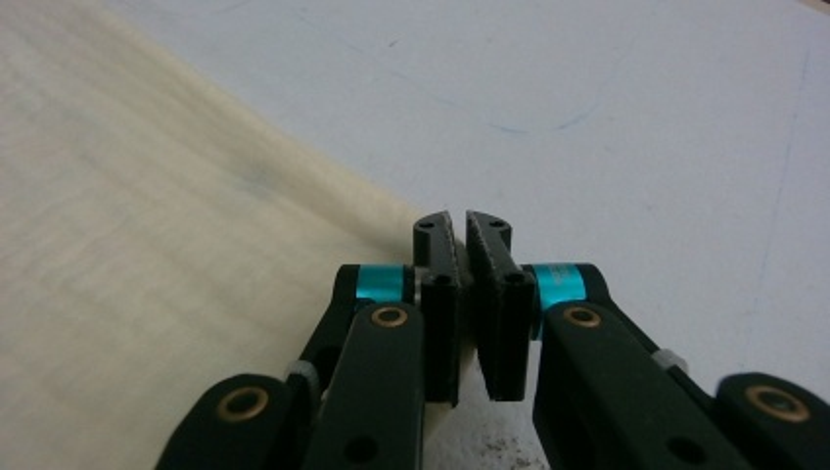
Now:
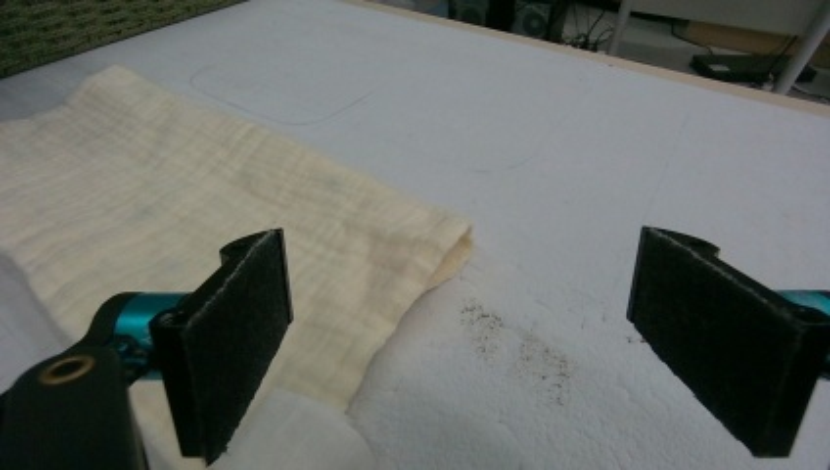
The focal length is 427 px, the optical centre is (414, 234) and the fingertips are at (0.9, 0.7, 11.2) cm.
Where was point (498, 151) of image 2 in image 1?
[537, 93]
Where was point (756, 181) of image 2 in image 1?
out of view
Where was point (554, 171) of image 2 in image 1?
[627, 141]
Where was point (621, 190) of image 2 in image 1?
[728, 190]
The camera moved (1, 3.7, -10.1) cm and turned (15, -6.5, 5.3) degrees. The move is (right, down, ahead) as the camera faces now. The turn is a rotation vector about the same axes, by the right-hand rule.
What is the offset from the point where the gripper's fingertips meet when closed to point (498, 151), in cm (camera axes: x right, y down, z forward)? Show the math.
Same point in image 1: (537, 93)
Lens distortion: small
Without the rotation = (537, 93) rotated by (-15, 6.5, -5.3) degrees = (575, 194)
Shift in x = 575 - 498 = 77 px
Pixels from centre = 575 - 414 = 161 px
Depth = (focal length × move right - pixels from centre × move ahead) / shift = (427 × 1 - 161 × (-10.1)) / 77 = (427 - (-1626.1)) / 77 = 2053.1 / 77 = 26.7 cm
Right of the camera = (x - centre x) × depth / focal length = (498 - 414) × 26.7 / 427 = 5.3 cm
Down from the camera = (y - centre y) × depth / focal length = (151 - 234) × 26.7 / 427 = -5.2 cm
From the fingertips = (right, down, depth) - fingertips = (5.3, -5.2, 26.7) - (0.9, 0.7, 11.2) = (4.4, -5.9, 15.5) cm
Would closing now pinch that exact spot? no
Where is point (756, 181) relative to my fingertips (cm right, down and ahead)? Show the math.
Same point in image 1: out of view, so can't triangulate
Depth ≈ 24.4 cm
Right of the camera ≈ 19.8 cm
Down from the camera ≈ -3.1 cm
From the fingertips = (right, down, depth) - fingertips = (19.8, -3.1, 24.4) - (0.9, 0.7, 11.2) = (18.9, -3.8, 13.2) cm
Would closing now pinch that exact spot? no
